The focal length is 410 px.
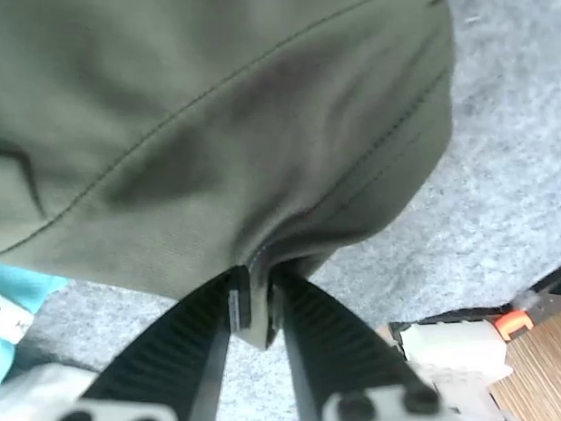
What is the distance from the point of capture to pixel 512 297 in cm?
22.5

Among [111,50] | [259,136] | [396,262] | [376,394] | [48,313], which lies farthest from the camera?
[396,262]

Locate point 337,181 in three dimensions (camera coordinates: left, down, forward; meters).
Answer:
(-0.019, -0.010, 0.138)

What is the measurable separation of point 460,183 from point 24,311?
0.163 meters

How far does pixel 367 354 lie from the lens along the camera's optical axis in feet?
0.300

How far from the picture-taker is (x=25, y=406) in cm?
15.3

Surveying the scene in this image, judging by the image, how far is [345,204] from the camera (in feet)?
0.465

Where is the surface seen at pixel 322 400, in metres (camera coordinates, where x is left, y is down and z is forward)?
(-0.008, 0.037, 0.079)

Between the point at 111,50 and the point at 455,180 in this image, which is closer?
the point at 111,50

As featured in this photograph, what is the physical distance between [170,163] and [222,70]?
31mm

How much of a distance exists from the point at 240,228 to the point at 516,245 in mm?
140

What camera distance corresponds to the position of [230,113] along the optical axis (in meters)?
0.114

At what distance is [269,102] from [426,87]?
0.048 m

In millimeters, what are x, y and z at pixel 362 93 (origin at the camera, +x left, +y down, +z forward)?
(-24, -35, 121)

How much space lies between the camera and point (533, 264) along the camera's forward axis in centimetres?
21.0

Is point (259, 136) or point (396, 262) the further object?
point (396, 262)

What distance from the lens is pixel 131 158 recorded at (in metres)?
0.113

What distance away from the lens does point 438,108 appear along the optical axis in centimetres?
12.8

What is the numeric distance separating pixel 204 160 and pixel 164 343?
0.053 meters

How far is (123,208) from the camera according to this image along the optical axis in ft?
0.394

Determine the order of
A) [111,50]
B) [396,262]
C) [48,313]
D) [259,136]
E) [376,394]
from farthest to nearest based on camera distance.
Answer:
[396,262] > [48,313] > [259,136] > [111,50] > [376,394]

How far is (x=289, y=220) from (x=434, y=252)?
0.082 m
